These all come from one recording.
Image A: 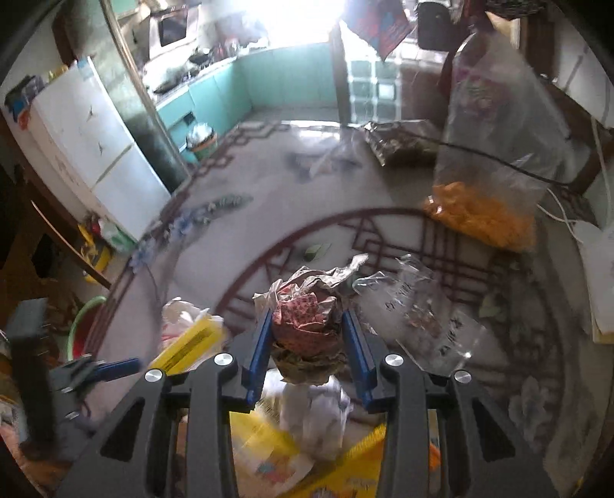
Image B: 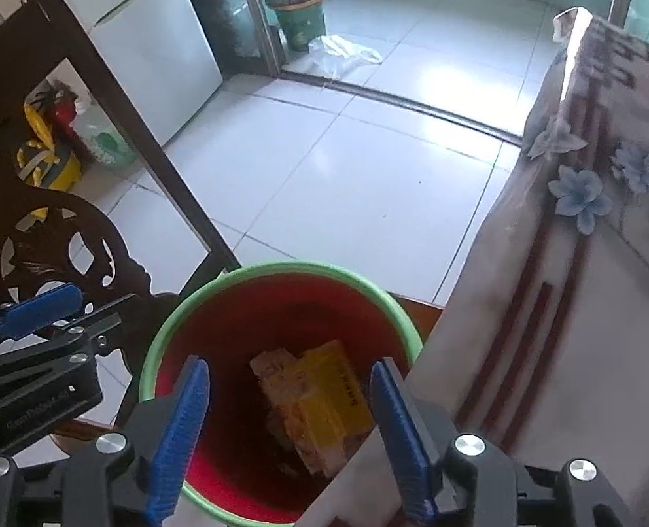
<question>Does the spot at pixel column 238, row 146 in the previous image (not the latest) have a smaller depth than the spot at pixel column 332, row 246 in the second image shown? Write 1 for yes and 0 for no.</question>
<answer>1</answer>
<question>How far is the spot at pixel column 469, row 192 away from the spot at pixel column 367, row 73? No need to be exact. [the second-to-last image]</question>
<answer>75 centimetres.</answer>
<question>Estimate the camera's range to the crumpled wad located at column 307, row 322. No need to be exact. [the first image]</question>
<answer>11 centimetres.</answer>
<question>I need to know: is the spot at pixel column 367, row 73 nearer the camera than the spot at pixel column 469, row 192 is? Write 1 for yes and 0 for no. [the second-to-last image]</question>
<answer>0</answer>
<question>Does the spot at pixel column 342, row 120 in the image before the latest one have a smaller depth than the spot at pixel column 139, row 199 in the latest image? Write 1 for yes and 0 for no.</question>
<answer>1</answer>
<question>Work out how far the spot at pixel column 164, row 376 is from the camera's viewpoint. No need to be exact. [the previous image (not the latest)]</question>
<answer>6 centimetres.</answer>
